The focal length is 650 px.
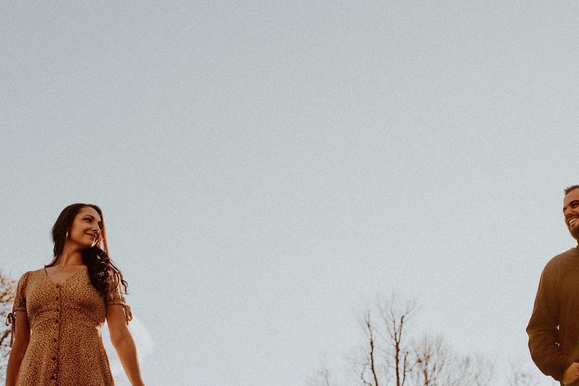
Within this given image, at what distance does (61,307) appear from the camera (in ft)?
11.7

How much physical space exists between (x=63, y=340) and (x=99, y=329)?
0.21m

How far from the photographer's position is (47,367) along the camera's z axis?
11.1 feet

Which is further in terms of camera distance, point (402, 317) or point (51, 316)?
point (402, 317)

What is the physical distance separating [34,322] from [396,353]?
938 inches

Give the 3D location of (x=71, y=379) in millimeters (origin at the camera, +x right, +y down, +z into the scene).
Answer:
(-1103, 949, 3349)

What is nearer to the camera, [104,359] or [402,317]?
[104,359]

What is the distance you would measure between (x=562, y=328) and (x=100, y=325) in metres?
2.60

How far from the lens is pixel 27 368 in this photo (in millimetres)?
3410

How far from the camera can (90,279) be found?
3656 mm

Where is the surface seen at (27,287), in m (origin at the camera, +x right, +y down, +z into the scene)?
(-1.49, 0.54, 3.77)

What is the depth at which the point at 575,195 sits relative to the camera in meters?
3.80

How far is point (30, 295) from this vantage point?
3671 mm

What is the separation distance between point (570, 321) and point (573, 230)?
546mm

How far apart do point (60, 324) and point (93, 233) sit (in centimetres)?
60

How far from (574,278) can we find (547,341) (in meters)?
0.39

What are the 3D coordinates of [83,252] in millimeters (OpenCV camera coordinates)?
(-1205, 349, 3885)

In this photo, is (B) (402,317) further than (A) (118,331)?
Yes

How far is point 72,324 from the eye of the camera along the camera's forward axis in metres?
3.52

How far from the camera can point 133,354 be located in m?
3.57

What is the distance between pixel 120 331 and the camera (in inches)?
142
